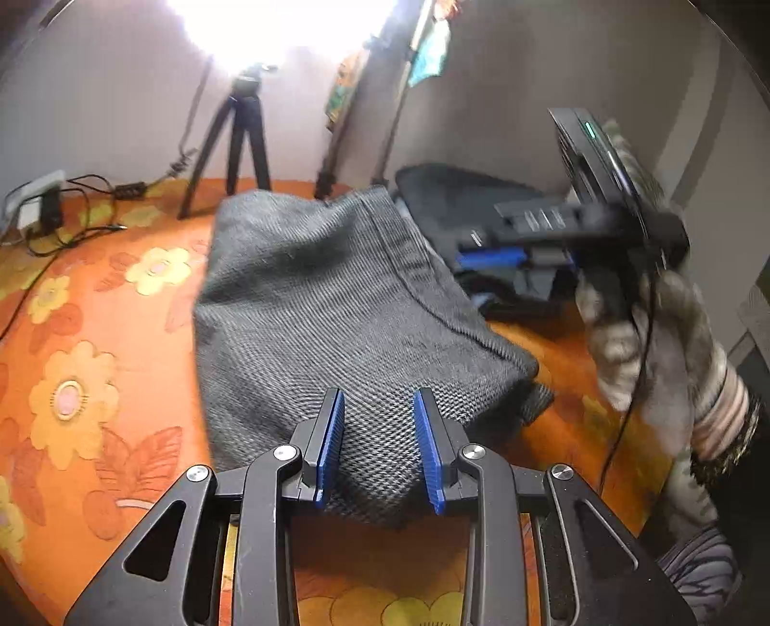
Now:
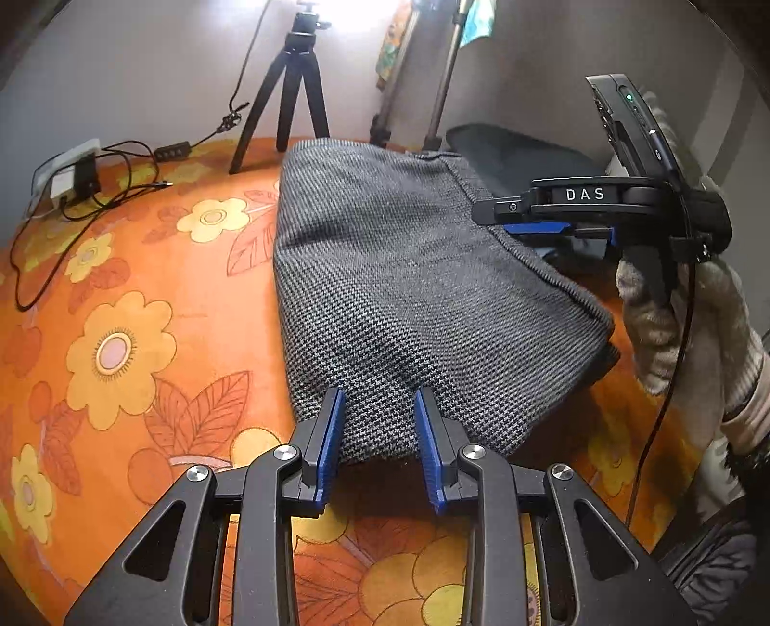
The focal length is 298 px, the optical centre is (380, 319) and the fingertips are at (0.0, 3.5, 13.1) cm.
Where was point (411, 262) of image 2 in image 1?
[306, 322]
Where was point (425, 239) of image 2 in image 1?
[326, 293]
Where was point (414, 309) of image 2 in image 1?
[301, 370]
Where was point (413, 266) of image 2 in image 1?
[308, 326]
